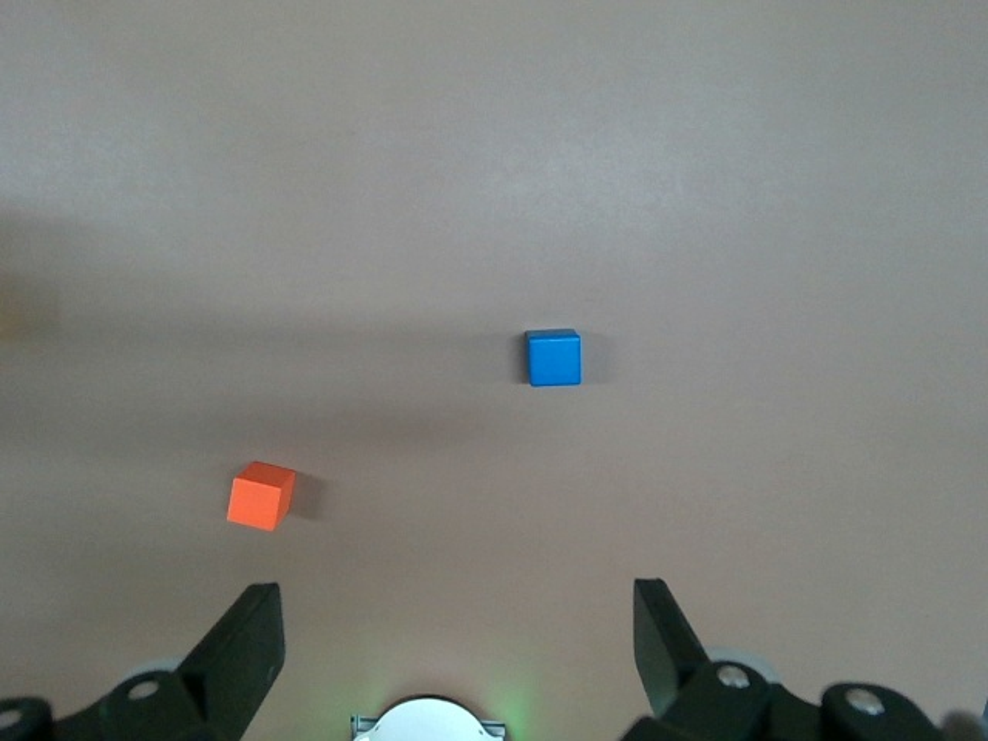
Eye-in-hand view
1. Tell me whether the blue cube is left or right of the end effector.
Right.
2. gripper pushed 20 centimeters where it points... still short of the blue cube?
Yes.
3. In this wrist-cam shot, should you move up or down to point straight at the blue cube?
Up.
